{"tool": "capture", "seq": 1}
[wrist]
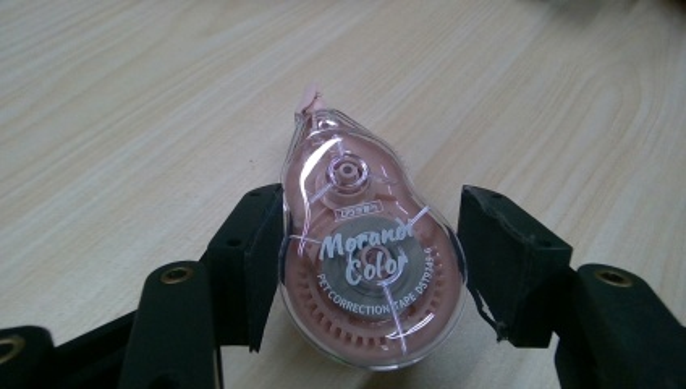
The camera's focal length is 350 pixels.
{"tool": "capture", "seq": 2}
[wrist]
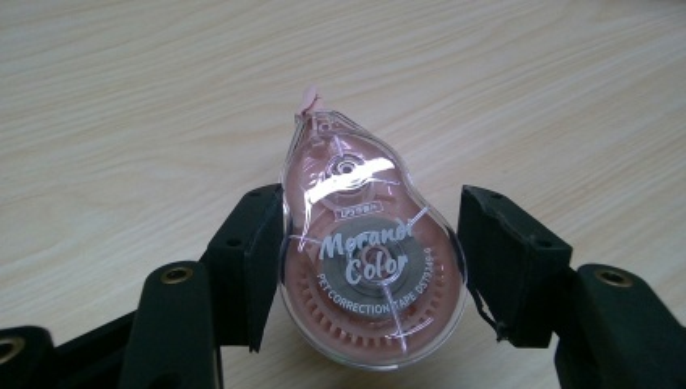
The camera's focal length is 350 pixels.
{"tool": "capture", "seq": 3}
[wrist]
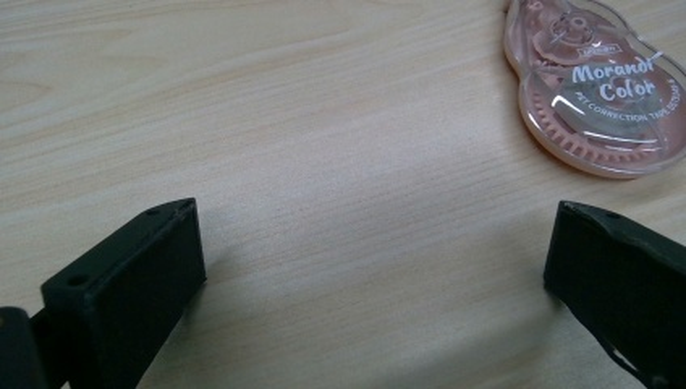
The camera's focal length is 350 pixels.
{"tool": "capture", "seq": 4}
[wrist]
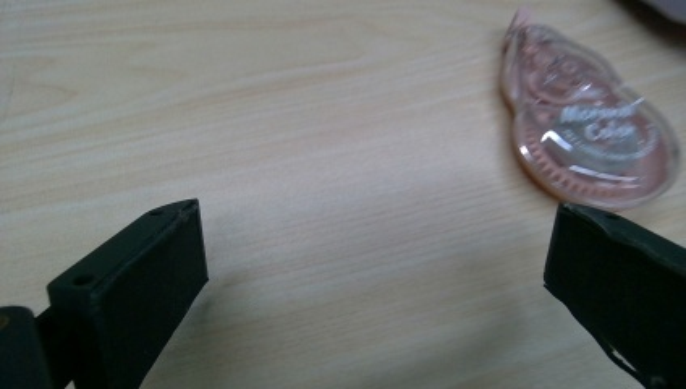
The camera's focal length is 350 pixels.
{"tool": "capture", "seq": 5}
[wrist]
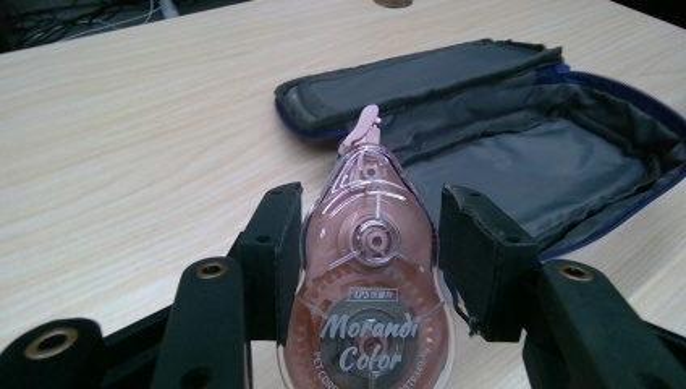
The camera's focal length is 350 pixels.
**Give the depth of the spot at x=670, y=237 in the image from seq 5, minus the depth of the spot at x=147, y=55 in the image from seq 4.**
0.071 metres.

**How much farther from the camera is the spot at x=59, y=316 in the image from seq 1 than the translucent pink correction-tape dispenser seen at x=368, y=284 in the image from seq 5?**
0.031 metres.

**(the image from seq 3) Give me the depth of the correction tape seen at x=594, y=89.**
0.107 metres.

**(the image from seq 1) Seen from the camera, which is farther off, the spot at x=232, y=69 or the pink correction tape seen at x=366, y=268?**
The spot at x=232, y=69.

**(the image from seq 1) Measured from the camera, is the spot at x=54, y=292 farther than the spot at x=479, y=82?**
No.

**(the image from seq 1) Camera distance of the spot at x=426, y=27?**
0.200 metres.

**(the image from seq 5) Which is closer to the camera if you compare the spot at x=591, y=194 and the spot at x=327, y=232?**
The spot at x=327, y=232.

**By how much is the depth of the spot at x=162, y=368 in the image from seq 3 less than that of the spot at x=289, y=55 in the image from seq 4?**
0.059 metres.

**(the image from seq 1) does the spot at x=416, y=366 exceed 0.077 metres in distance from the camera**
Yes.

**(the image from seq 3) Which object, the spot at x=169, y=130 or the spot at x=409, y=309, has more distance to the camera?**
The spot at x=169, y=130.

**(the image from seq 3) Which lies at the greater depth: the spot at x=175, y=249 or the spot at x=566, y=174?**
The spot at x=566, y=174.

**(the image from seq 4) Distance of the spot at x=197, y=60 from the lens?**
0.148 metres.

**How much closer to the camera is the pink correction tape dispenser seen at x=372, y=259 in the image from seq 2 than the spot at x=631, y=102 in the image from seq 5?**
0.164 metres.

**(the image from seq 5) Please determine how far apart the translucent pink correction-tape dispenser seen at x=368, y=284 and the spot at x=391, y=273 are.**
0.006 metres.

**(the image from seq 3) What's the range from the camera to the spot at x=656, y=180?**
0.111 metres.

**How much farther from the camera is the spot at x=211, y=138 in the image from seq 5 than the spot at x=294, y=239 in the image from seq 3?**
0.163 metres.

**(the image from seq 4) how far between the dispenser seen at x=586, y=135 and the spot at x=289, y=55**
0.118 metres.

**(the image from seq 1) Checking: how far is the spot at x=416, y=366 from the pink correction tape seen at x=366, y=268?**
0.051 metres.

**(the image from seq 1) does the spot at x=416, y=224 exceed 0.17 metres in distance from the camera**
No.

